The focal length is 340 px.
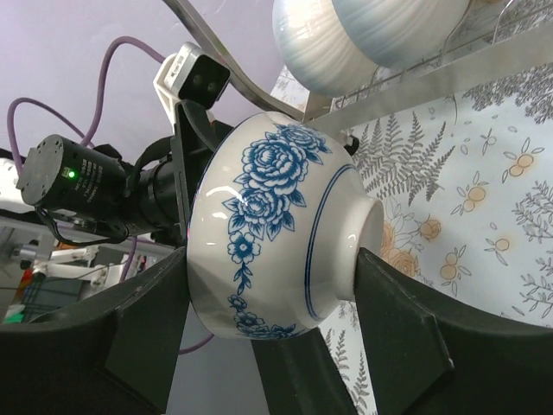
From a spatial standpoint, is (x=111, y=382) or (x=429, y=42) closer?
(x=111, y=382)

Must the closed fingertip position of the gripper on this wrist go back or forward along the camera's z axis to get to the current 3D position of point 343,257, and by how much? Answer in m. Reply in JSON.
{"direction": "back", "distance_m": 0.020}

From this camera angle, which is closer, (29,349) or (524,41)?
(29,349)

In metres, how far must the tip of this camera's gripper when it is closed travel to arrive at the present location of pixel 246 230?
0.033

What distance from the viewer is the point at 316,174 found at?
0.126 metres

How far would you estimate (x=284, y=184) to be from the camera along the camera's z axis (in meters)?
0.123

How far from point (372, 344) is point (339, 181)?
6.1cm

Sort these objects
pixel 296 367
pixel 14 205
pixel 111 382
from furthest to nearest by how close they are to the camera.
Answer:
pixel 14 205 > pixel 296 367 > pixel 111 382

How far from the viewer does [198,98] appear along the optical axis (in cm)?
28.4

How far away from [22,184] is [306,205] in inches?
9.55

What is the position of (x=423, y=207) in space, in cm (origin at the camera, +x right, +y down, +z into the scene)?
(12.4, -0.3, 28.5)

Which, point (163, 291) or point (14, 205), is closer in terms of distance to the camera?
point (163, 291)

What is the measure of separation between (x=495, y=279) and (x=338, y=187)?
15.9cm

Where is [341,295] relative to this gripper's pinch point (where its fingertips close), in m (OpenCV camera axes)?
(0.028, 0.015, -0.011)

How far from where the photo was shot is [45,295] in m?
1.883

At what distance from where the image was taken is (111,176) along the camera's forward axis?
26.7 cm

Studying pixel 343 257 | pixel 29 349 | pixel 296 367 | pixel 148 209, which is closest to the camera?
pixel 29 349

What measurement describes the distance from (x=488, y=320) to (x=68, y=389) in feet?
0.277

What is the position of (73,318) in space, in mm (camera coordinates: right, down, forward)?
(-43, 23, 72)

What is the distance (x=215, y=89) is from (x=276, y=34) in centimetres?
7.2

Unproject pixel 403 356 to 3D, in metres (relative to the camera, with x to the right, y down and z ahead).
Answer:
(0.034, 0.039, 0.090)

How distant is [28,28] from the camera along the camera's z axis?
0.561 m

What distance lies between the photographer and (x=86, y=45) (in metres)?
0.600

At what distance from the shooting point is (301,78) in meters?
0.304

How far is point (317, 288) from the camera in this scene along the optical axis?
130 millimetres

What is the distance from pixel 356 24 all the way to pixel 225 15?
19.53 inches

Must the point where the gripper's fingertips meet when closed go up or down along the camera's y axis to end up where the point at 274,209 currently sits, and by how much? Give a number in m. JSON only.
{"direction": "up", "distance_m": 0.020}
